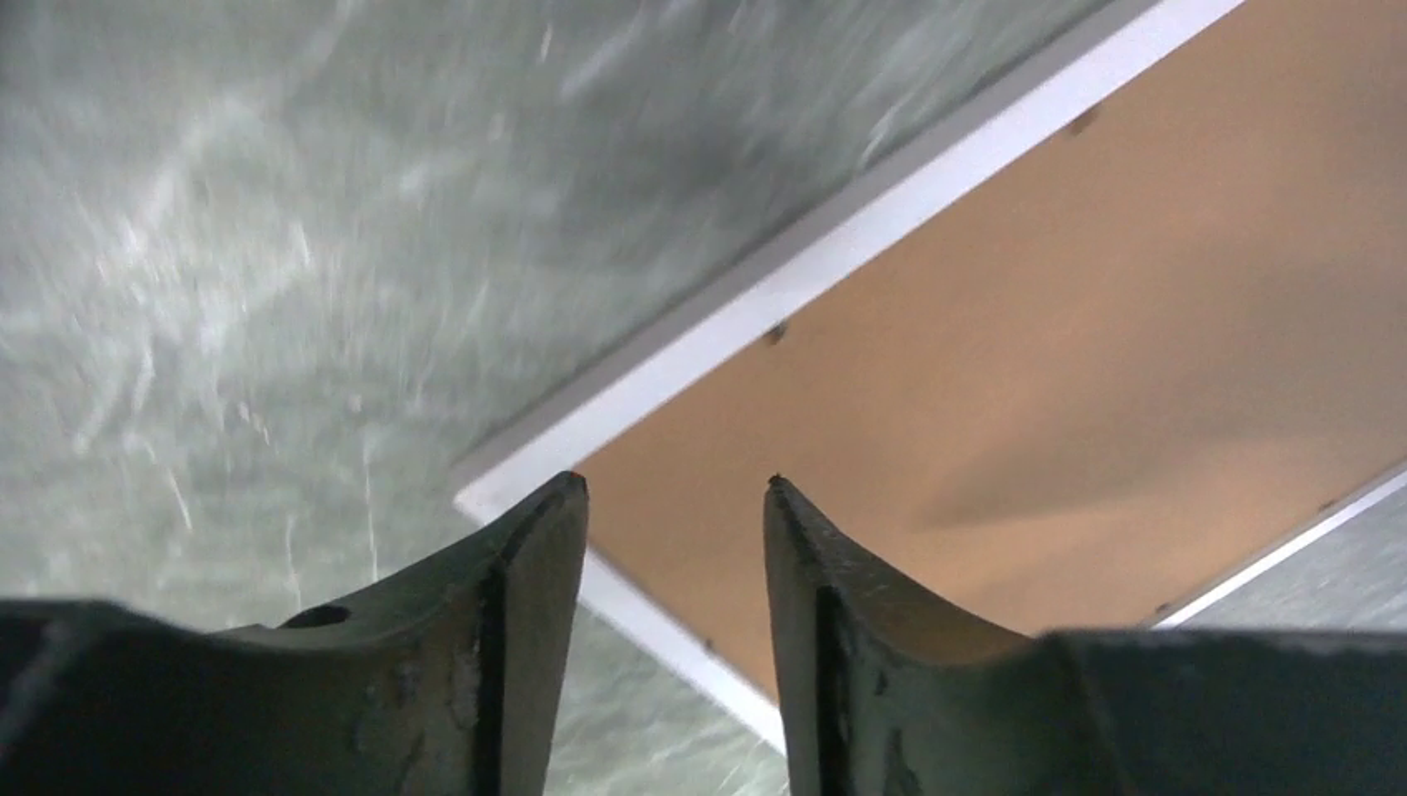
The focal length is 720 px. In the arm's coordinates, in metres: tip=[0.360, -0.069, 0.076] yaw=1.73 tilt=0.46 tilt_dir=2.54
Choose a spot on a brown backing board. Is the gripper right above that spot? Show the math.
Brown backing board: pixel (1087, 393)
Going straight down, the gripper lands at: (603, 339)
Error right in the picture ≈ 0.185 m
Error up in the picture ≈ -0.049 m
Picture right, in the arm's axes = (cos(yaw), sin(yaw)) = (cos(1.73), sin(1.73)) = (-0.159, 0.987)
Picture up, in the arm's axes = (-sin(yaw), cos(yaw)) = (-0.987, -0.159)
Move = error right × picture right + error up × picture up = 0.185 × (-0.159, 0.987) + (-0.049) × (-0.987, -0.159) = (0.019, 0.190) m
Target = tip + move = (0.360, -0.069) + (0.019, 0.190) = (0.379, 0.121) m
Length of the move = √(0.019² + 0.190²) = 0.191 m
Lined up (within 0.02 m)? 0.191 ≥ 0.02, so no
